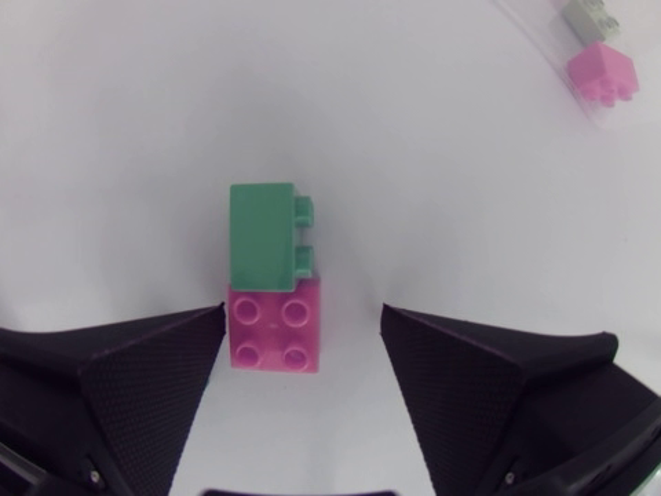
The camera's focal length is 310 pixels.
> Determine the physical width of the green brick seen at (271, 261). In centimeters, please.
Approximately 2.0 cm.
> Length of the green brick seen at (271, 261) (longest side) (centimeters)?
Approximately 3.1 cm.
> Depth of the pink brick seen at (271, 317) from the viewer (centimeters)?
Approximately 10.0 cm.
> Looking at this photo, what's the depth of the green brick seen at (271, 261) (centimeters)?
Approximately 9.0 cm.
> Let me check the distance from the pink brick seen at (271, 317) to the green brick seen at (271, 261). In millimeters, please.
Approximately 22 mm.
